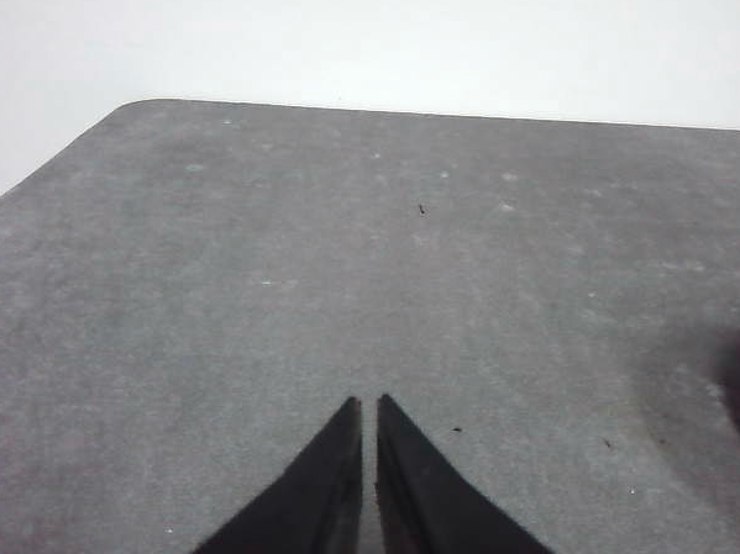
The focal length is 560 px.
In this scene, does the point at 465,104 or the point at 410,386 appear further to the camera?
the point at 465,104

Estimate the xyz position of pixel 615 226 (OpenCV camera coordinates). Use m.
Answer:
(0.207, -0.043, 0.474)

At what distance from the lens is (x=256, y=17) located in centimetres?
65.3

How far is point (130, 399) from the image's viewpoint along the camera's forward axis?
282 mm

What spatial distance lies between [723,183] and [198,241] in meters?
0.513

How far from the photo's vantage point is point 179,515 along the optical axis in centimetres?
23.0

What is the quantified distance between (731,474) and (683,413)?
38 mm

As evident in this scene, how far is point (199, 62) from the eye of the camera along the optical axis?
2.219 feet

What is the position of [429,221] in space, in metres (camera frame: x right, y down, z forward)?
(0.049, -0.046, 0.463)

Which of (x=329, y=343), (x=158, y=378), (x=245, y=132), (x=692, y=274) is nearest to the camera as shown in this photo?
(x=158, y=378)

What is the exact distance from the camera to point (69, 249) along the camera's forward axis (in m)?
0.396

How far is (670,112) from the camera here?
2.375 feet

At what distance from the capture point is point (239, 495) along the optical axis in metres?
0.240

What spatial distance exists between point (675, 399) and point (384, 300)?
0.174 meters

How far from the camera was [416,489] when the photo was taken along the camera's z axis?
0.083 m

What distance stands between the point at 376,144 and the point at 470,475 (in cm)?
42.5

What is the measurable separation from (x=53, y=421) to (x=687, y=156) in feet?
2.157

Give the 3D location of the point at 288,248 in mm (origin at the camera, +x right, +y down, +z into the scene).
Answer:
(-60, -21, 413)

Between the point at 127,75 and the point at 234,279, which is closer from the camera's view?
the point at 234,279

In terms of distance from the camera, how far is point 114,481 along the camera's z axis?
24.2 centimetres

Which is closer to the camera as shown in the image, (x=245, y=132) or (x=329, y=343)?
(x=329, y=343)

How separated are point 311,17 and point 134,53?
21.4cm

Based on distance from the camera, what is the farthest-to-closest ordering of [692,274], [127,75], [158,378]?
[127,75] → [692,274] → [158,378]
